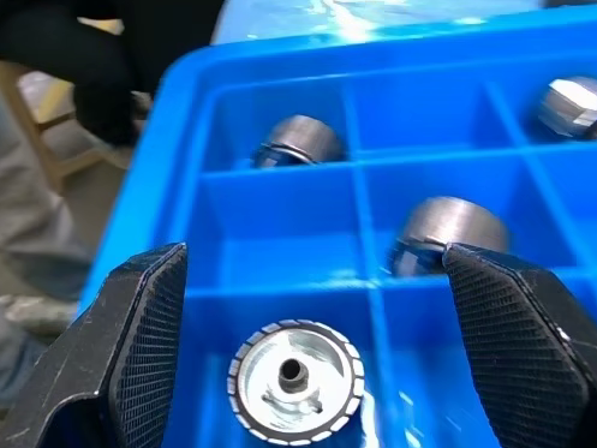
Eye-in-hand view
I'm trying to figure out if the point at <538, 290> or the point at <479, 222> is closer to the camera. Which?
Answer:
The point at <538, 290> is nearer.
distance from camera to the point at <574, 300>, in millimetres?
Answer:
The camera is 76 millimetres from the point at <574, 300>.
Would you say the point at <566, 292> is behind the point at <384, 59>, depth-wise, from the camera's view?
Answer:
No
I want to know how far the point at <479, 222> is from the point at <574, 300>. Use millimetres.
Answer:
About 59 millimetres.
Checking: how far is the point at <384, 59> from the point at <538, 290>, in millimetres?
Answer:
Estimated: 121 millimetres.
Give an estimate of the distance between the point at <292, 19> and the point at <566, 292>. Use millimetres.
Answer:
295 millimetres or so.
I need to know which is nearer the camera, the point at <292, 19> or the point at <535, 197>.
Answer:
The point at <535, 197>, by the look of it.
